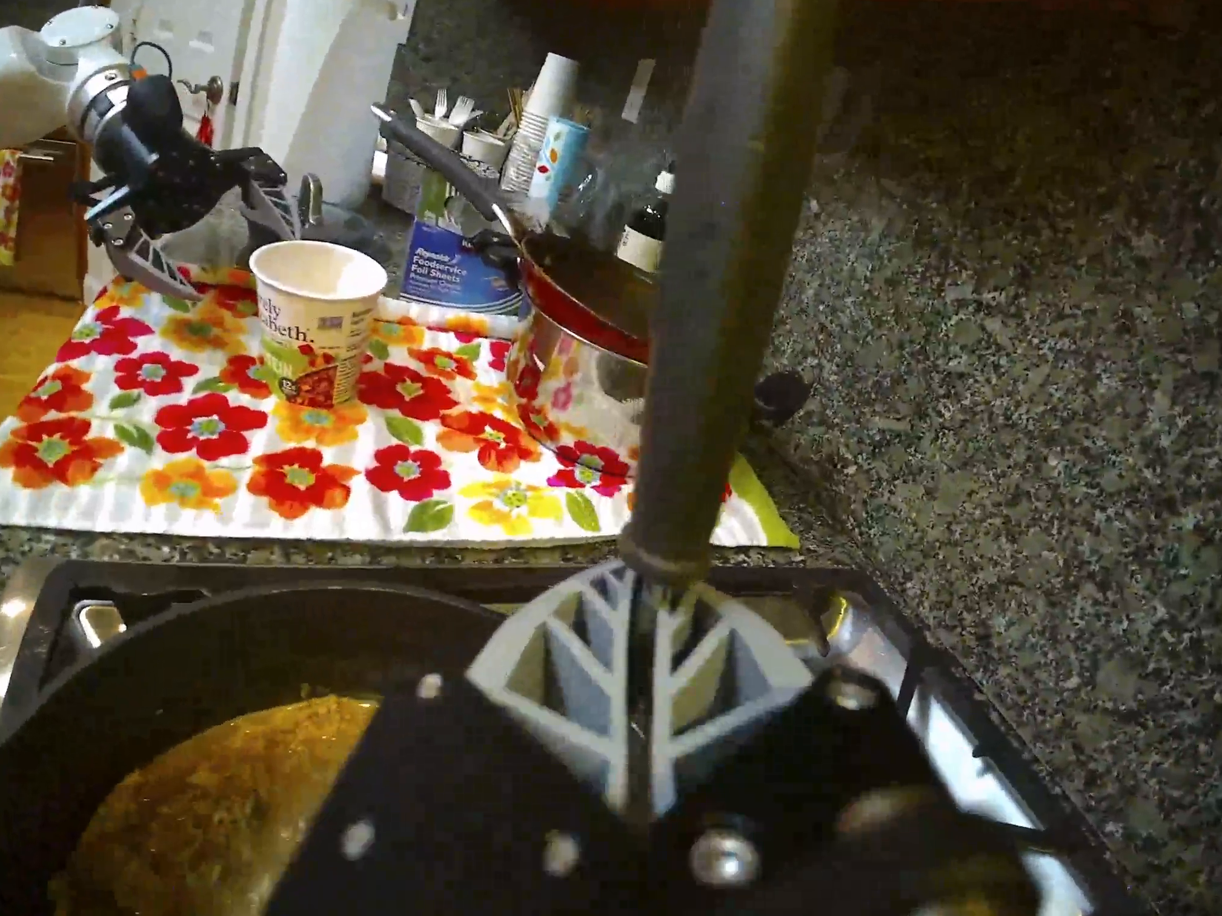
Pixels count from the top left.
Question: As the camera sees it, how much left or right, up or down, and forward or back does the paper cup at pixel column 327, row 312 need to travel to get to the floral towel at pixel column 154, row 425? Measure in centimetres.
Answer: 9.8 cm to the left; 7.2 cm down; 3.9 cm back

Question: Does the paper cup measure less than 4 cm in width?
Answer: no

